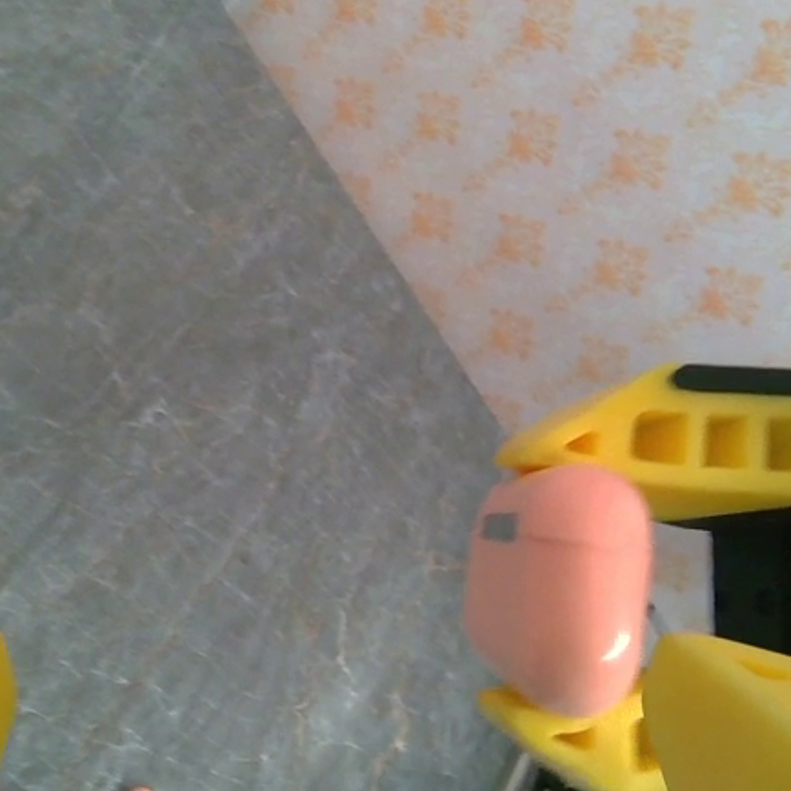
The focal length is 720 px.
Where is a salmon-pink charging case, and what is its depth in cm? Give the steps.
Location: (564, 539)
Edges: (545, 709), (570, 465)
Size in the image = sqrt((570 - 545)^2 + (709 - 465)^2) = 245 px
True size: about 4.2 cm
Depth = focal length * true size / size in the image = 720 * 4.2 / 245 = 12.3 cm
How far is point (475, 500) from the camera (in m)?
0.61
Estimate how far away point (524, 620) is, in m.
0.12
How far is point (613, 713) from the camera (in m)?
0.13
